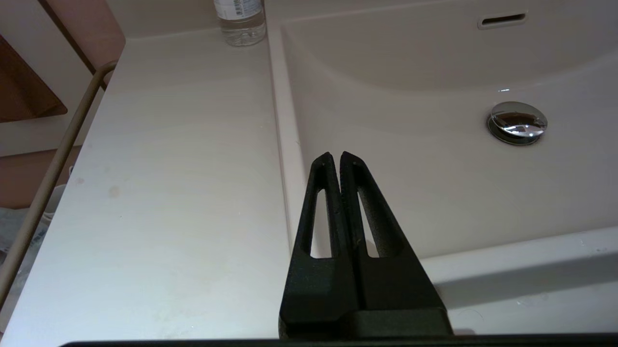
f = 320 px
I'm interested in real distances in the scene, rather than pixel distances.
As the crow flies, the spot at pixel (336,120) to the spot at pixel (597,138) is 328 millimeters.
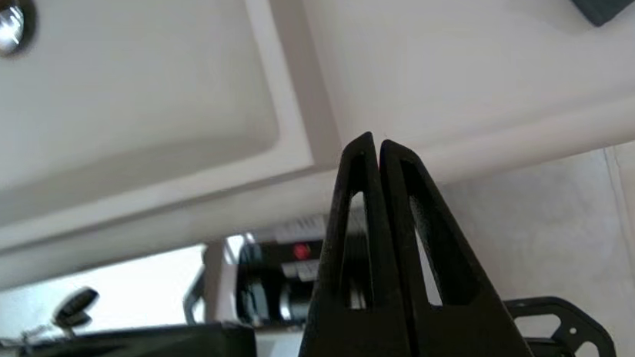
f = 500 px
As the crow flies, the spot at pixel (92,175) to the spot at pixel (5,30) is 175 millimeters.
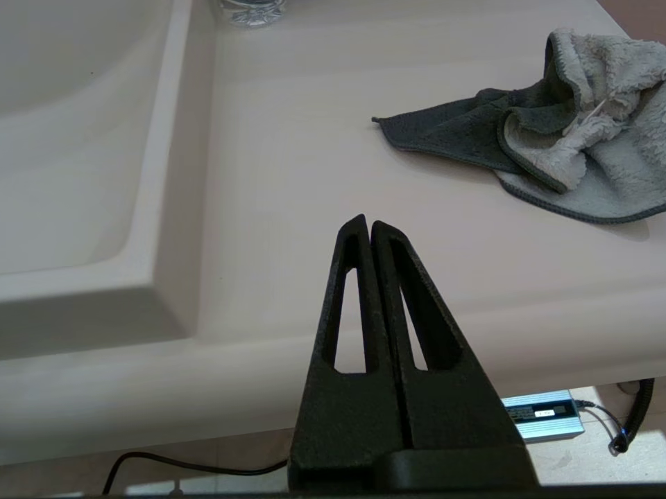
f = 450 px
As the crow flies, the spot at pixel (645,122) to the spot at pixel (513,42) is 171 millimeters.
